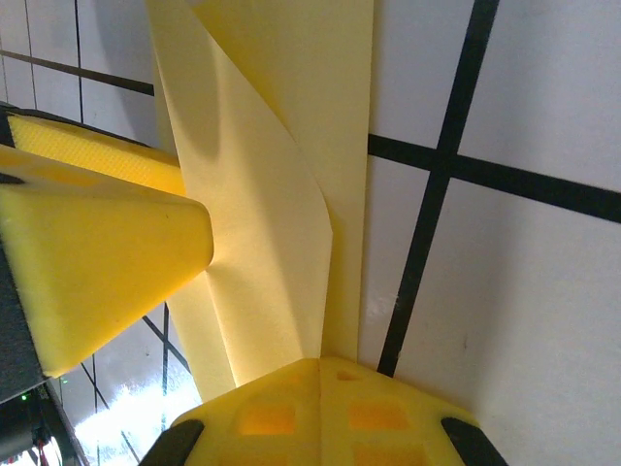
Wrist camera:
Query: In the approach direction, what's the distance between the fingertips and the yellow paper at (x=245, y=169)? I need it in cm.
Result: 2.5 cm
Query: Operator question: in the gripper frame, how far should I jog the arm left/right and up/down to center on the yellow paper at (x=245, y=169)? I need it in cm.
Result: Left 1.8 cm; up 4.5 cm
